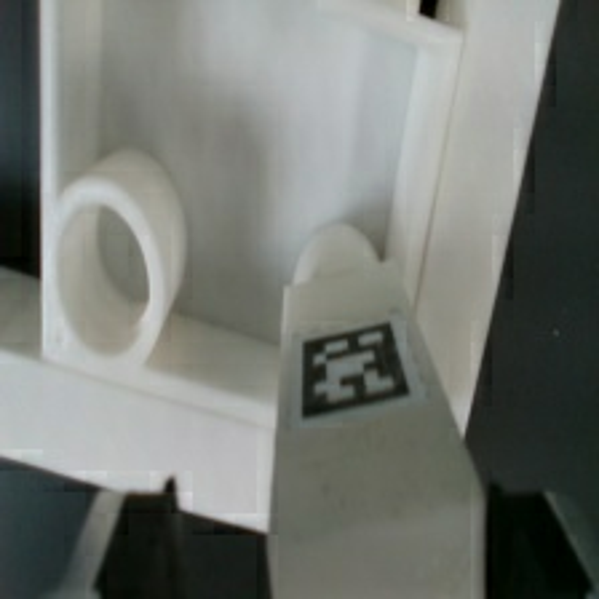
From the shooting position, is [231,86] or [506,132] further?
[231,86]

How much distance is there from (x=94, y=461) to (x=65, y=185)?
0.047m

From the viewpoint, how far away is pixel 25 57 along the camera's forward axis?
133 millimetres

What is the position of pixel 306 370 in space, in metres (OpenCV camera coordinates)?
(0.001, 0.009, 0.090)

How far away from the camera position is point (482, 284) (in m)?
0.118

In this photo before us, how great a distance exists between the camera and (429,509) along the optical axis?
0.201 ft

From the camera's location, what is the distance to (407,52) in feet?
0.427

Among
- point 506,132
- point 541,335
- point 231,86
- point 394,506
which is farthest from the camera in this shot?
point 541,335

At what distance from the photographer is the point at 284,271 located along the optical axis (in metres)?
0.144

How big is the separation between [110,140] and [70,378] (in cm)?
4.4

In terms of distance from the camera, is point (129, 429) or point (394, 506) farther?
point (129, 429)

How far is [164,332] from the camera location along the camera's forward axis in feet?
0.455

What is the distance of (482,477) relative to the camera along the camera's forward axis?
0.164 m

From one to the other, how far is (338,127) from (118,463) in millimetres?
89

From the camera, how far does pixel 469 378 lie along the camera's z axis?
12.3 centimetres

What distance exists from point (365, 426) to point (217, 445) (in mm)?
66

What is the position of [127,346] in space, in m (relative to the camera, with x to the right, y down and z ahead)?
(-0.053, 0.009, 0.127)
